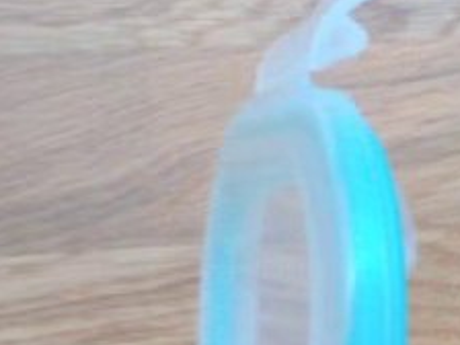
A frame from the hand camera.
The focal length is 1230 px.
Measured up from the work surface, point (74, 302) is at 0.0 cm.
